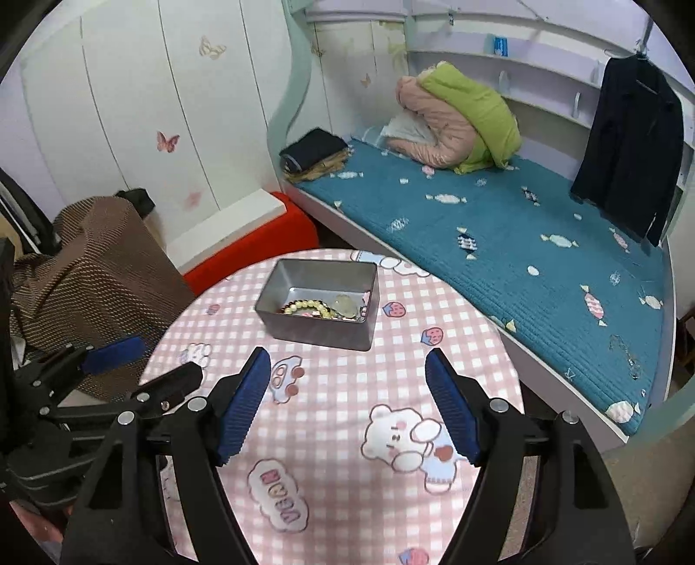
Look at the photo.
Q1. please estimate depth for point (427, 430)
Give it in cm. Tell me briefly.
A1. The distance from the camera to point (427, 430) is 25.5 cm.

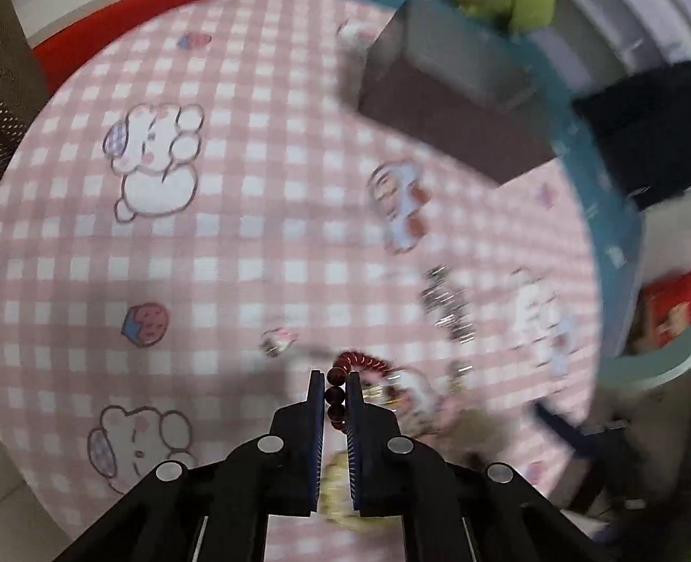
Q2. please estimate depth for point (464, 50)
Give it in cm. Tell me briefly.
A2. The distance from the camera to point (464, 50) is 20.9 cm.

